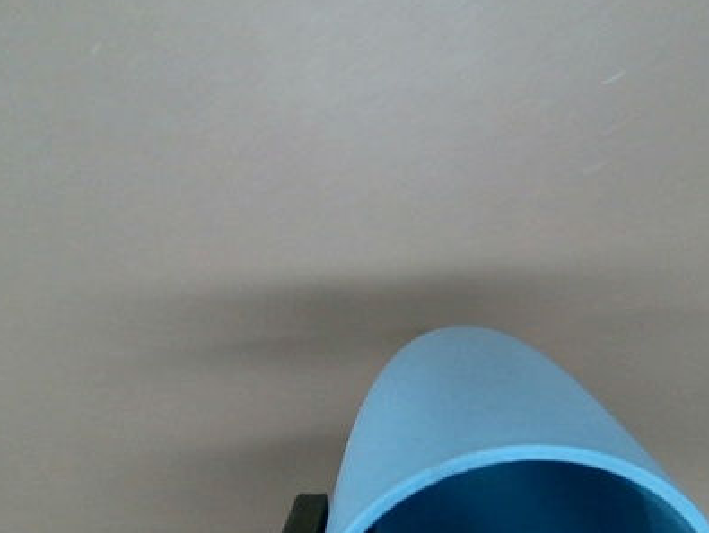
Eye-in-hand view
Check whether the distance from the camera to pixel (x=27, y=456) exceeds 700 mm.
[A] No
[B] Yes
A
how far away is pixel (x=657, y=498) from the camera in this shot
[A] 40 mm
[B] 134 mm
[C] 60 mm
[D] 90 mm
B
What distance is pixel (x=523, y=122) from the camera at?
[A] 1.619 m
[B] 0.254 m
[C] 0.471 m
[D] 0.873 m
B
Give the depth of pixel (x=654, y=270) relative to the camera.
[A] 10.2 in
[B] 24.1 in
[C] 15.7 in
A
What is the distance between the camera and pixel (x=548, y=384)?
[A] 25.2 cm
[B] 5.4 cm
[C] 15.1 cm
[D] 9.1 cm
C
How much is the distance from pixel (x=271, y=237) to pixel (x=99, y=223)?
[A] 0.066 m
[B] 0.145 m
A
